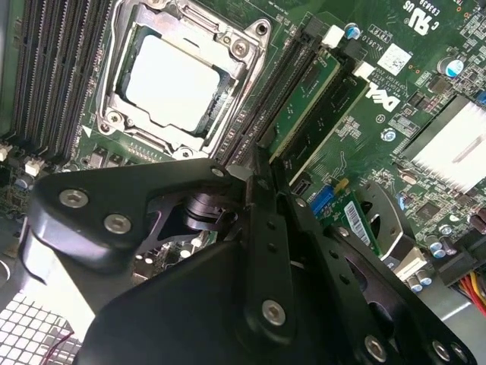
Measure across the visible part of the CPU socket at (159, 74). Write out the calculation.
Actual size ≈ 7.7 cm
Opposite edges: (108, 61), (247, 96)
Size in pixels = √((247 − 108)² + (96 − 61)²) = 143 px
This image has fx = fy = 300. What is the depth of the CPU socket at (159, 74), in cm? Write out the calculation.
Distance from the camera = focal length × actual size / size in pixels = 300 × 7.7 / 143 = 16.2 cm
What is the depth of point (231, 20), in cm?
14.8
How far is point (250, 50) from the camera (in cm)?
15.3
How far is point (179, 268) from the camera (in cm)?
7.4
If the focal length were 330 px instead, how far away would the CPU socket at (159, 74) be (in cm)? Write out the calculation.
Distance from the camera = focal length × actual size / size in pixels = 330 × 7.7 / 143 = 17.8 cm
